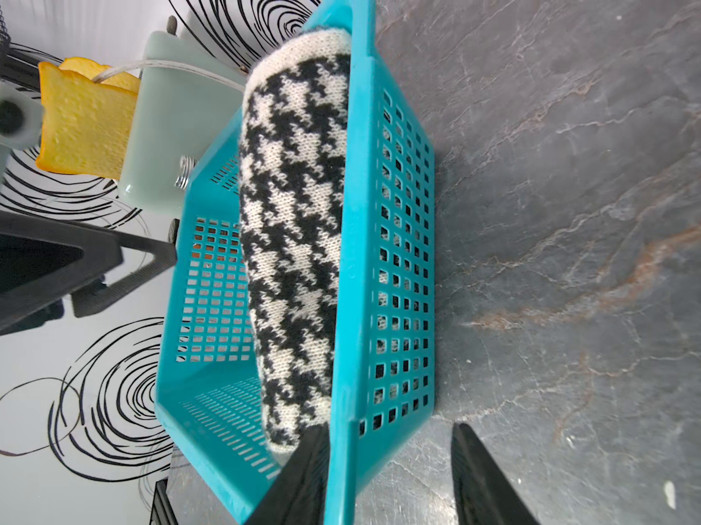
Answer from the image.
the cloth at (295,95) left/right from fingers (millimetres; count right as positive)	-61
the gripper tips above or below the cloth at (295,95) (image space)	below
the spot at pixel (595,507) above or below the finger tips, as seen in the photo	below
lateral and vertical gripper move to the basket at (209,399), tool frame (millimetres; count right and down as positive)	(-170, 139)
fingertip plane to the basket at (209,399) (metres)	0.135
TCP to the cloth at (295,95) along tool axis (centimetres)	14.8
